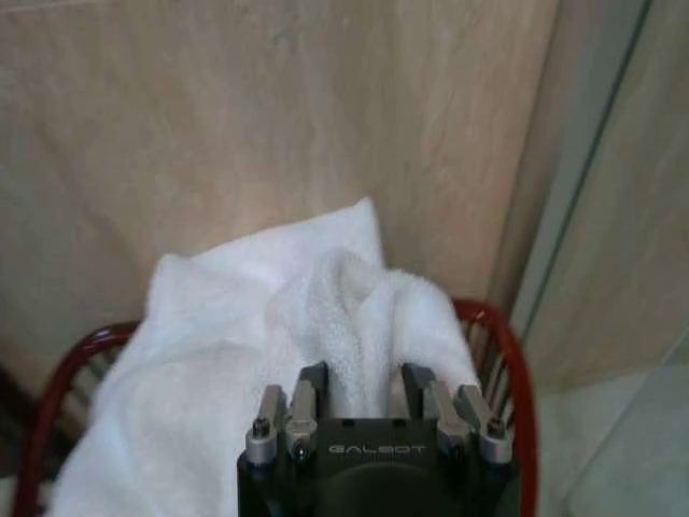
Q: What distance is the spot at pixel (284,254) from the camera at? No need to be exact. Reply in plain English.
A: About 11 inches.
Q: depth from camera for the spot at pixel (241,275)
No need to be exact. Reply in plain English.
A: 11 inches, roughly.
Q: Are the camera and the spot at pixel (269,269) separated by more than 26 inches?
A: no
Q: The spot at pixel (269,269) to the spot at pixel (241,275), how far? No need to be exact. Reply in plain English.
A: roughly 1 inch
